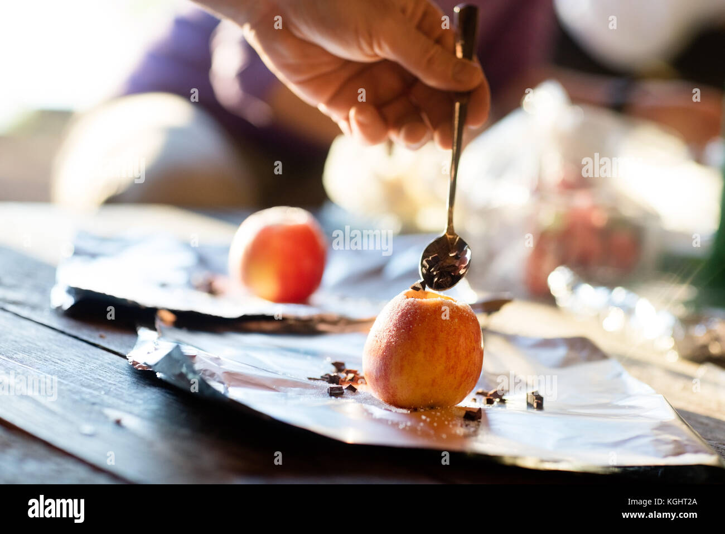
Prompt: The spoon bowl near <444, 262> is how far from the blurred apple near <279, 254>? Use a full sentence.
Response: The spoon bowl near <444, 262> lies at a distance from the blurred apple near <279, 254> of about 21.4 cm.

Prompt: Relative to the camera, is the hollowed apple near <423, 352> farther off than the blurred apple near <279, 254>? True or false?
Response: False.

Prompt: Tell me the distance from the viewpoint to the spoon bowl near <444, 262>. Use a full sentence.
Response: The depth of the spoon bowl near <444, 262> is 64.7 cm.

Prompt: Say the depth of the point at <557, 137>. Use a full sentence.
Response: The depth of the point at <557, 137> is 100.4 cm.

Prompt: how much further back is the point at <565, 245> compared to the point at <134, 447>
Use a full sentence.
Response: Seen from the camera, the point at <565, 245> lies further off than the point at <134, 447> by about 37.9 cm.

